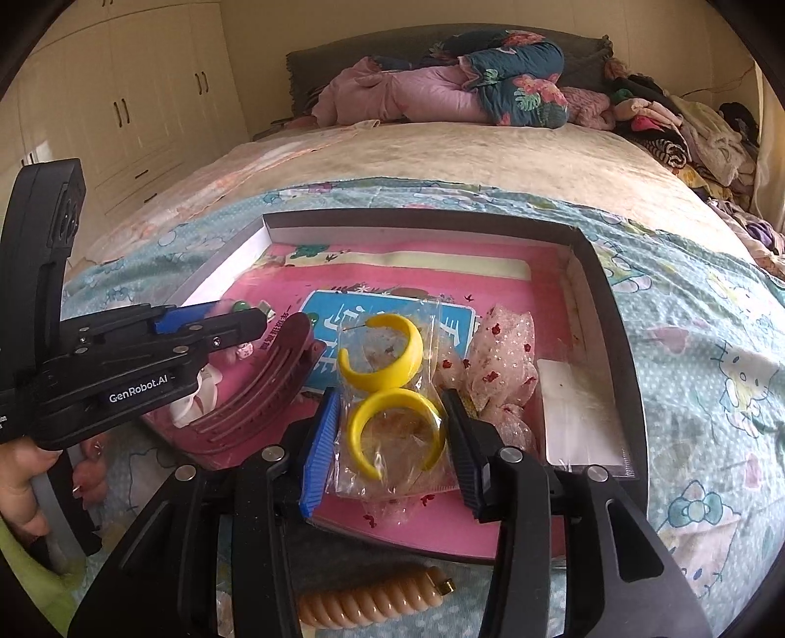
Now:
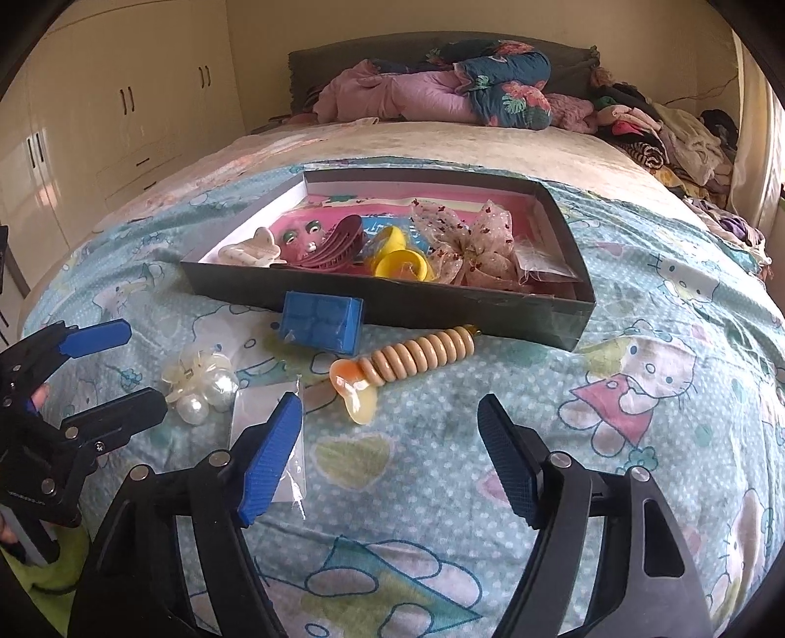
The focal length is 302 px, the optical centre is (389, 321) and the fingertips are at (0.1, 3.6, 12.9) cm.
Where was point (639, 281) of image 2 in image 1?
[699, 393]
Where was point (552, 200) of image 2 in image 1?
[594, 256]
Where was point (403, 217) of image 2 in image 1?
[382, 295]
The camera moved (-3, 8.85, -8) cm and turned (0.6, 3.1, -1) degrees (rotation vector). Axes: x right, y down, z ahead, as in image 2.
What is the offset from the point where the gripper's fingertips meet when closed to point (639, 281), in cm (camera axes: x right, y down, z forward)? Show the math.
Match in image 1: (699, 393)
Lens distortion: too large to triangulate
Depth by eye: about 20.0 cm
Right of the camera: about 22.4 cm
Down from the camera: about -3.6 cm
From the fingertips = (right, down, depth) - fingertips = (22.4, -3.6, 20.0) - (0.1, 3.6, 12.9) = (22.3, -7.2, 7.1) cm
Would the fingertips close on that exact spot? no
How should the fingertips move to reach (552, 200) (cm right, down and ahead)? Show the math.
Match in image 1: (594, 256)
Lens distortion: too large to triangulate
Depth by eye: about 24.6 cm
Right of the camera: about 15.8 cm
Down from the camera: about -11.8 cm
From the fingertips = (right, down, depth) - fingertips = (15.8, -11.8, 24.6) - (0.1, 3.6, 12.9) = (15.7, -15.4, 11.7) cm
Would the fingertips close on that exact spot? no
